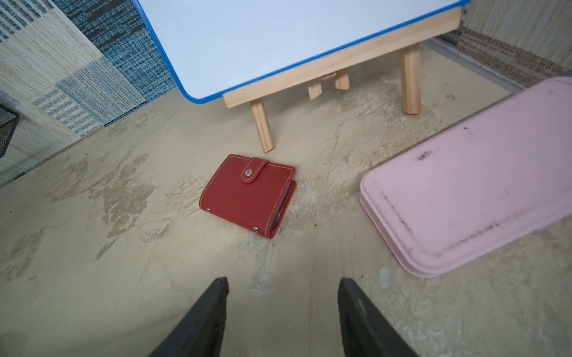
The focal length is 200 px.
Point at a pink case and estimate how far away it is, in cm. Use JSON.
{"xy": [479, 186], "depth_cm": 15.2}
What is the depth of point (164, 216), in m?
0.28
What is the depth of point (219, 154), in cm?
31.3
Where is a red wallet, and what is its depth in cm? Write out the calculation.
Location: (249, 190)
Endpoints: (234, 223), (262, 159)
Size in pixels = sqrt((262 - 234)^2 + (223 - 159)^2) = 70 px
Real size: about 7.9 cm
Depth = focal length * real size / size in pixels = 200 * 7.9 / 70 = 22.6 cm
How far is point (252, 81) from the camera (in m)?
0.22
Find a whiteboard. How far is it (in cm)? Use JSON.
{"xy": [225, 43], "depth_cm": 20.6}
